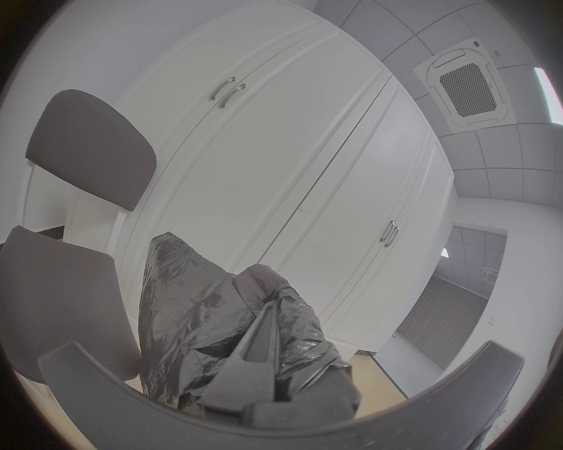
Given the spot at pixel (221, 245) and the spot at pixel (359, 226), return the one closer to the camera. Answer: the spot at pixel (221, 245)
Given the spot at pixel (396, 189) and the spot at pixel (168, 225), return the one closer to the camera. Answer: the spot at pixel (168, 225)
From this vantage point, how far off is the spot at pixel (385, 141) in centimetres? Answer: 49.2 centimeters
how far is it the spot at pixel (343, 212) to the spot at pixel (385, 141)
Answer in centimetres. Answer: 36.3 centimeters
